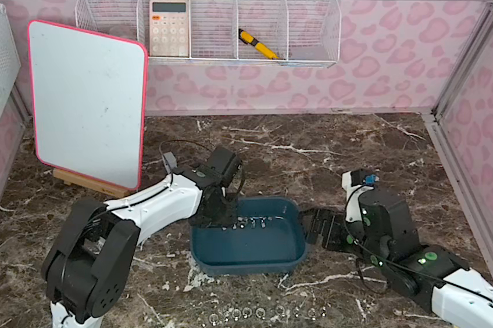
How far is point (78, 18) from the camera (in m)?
0.91
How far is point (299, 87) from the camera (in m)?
1.21
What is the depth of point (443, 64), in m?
1.16
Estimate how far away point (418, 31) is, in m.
1.08
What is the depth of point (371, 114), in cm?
123.3
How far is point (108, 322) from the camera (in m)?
0.87
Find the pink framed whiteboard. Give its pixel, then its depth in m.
(94, 96), 1.399 m
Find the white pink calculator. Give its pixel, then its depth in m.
(170, 18), 0.964 m
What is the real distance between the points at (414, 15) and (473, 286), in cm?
72.6
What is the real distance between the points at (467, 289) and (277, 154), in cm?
63.8
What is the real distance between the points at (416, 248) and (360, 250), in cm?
9.1
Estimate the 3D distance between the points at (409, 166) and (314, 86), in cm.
32.7
